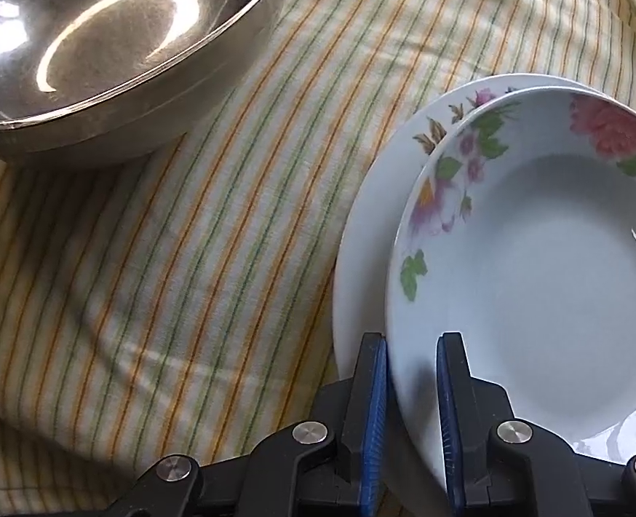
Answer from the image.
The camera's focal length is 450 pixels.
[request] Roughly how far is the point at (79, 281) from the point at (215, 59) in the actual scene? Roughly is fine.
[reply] 10 cm
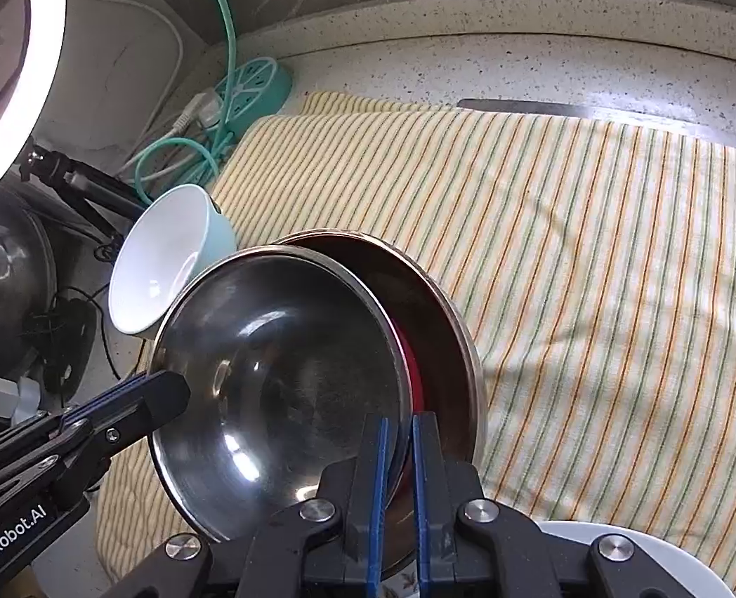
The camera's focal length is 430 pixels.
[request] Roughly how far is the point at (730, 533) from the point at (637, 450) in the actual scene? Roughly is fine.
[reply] 6 cm
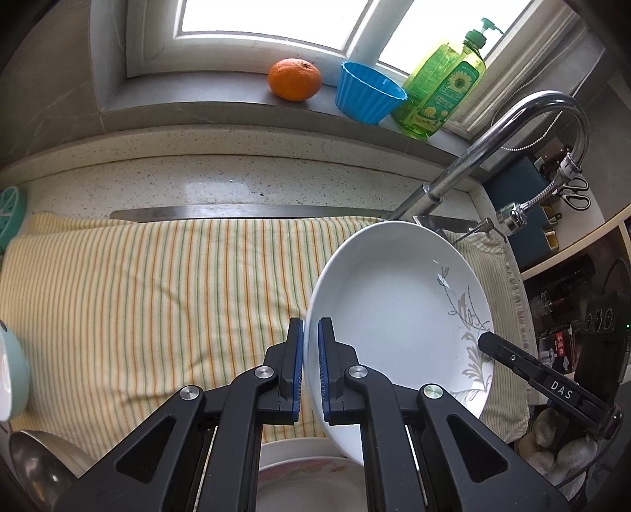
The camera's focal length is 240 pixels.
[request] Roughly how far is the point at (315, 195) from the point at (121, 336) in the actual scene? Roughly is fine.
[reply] 30 cm
